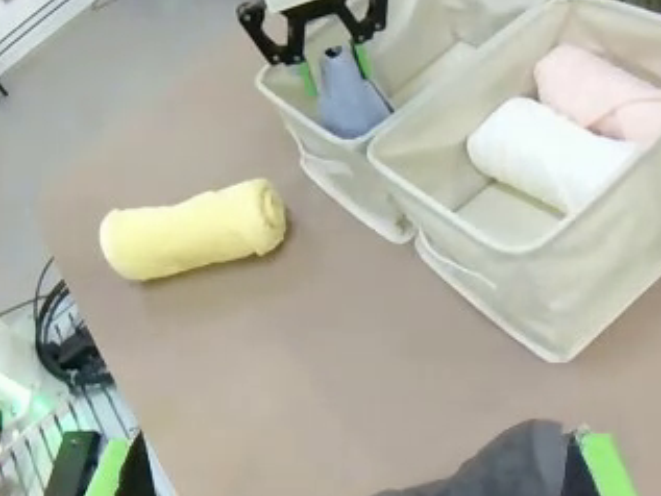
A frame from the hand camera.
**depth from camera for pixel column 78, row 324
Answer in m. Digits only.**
1.110

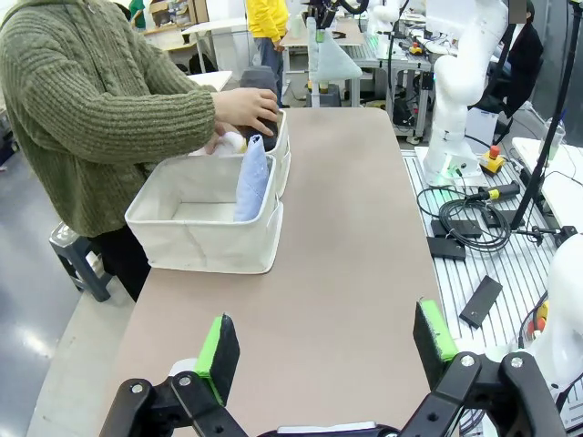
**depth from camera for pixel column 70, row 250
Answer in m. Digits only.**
1.454

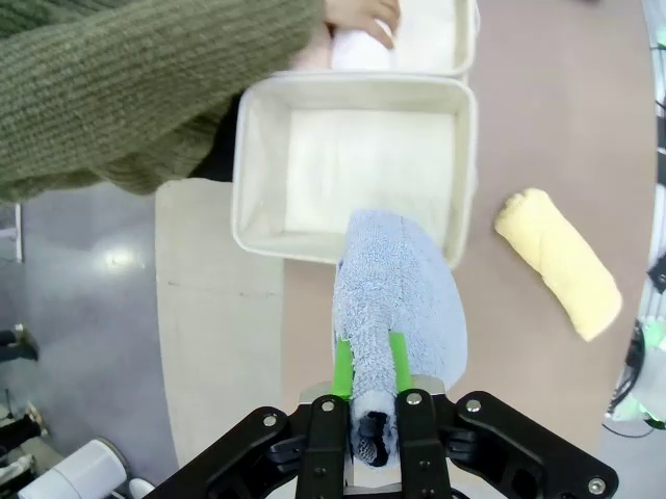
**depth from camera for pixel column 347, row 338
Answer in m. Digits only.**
0.146

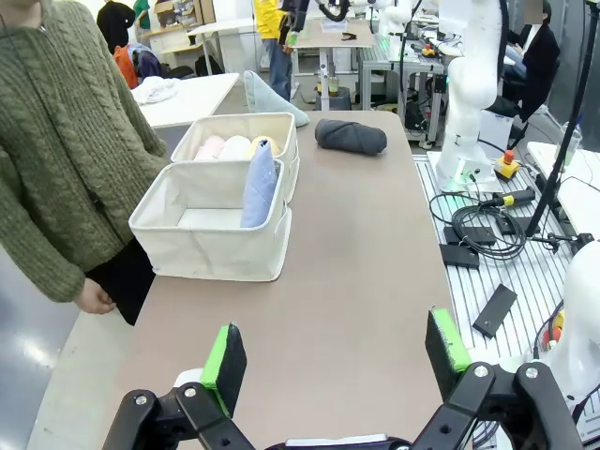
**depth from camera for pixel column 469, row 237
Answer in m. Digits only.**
0.843

